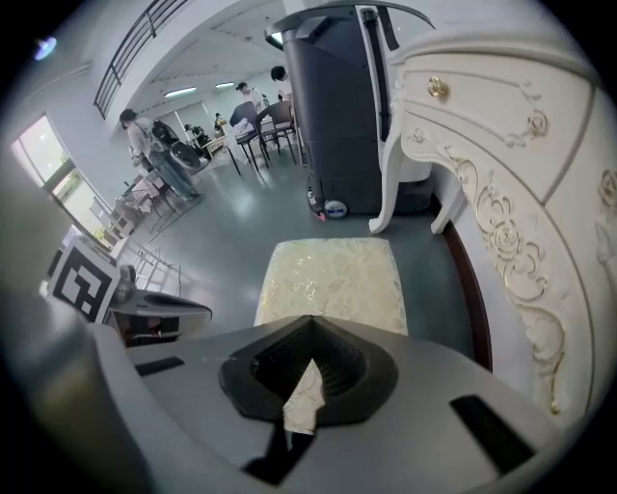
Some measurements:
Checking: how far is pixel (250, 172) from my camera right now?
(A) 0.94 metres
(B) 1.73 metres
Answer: (B) 1.73 metres
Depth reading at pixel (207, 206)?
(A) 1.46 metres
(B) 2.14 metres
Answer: (A) 1.46 metres
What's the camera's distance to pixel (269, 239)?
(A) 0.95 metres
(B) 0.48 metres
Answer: (A) 0.95 metres
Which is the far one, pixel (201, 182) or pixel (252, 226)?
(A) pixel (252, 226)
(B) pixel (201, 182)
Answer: (B) pixel (201, 182)
